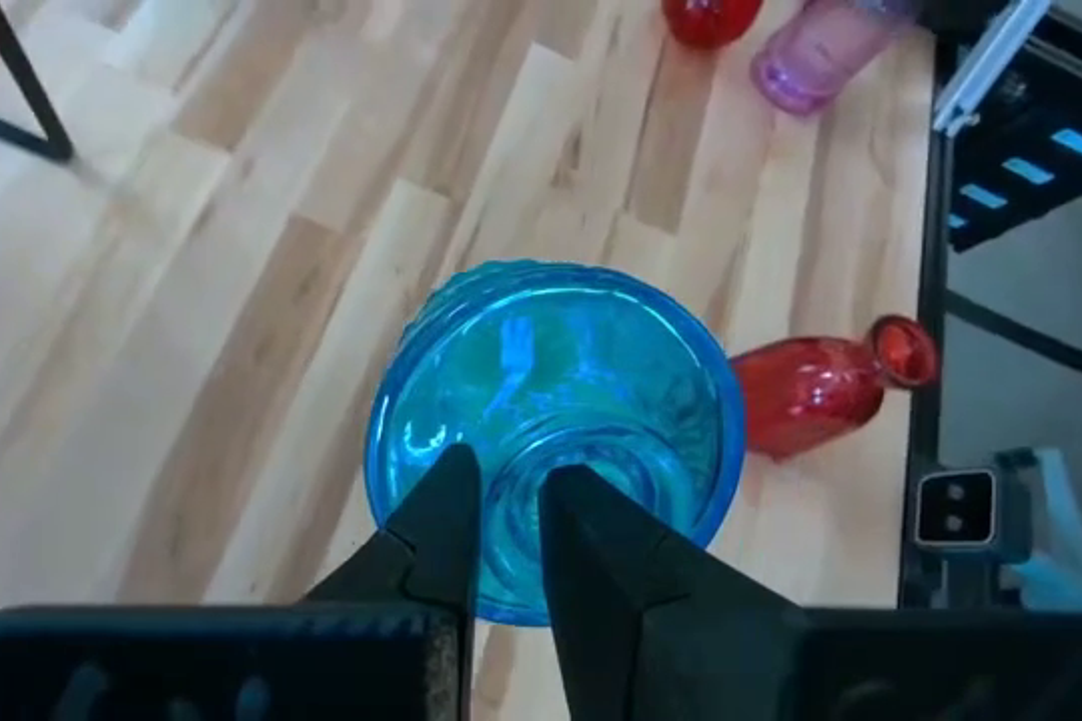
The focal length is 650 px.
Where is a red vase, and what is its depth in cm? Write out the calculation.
Pixel: (814, 379)
Edges: (822, 338), (852, 429)
Size in the image = √((852 - 822)² + (429 - 338)²) = 96 px
Actual size ≈ 4.9 cm
Depth = focal length · actual size / size in the image = 650 · 4.9 / 96 = 33.2 cm
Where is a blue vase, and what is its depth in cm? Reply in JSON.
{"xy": [560, 369], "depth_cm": 10.8}
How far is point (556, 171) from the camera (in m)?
0.412
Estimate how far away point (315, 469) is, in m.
0.322
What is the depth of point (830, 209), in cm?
45.6
